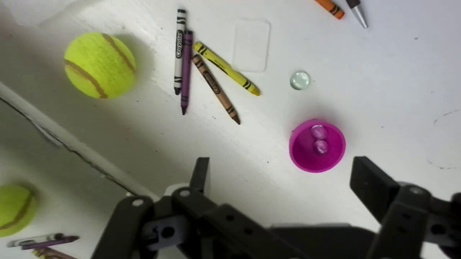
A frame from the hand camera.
Q1. i wonder if the bowl at (304, 149) is wider than 8 centimetres
Reply YES or NO.
A1. NO

Q2. Given the bowl at (304, 149) and the tennis ball at (100, 65), return the one farther from the camera.
A2. bowl

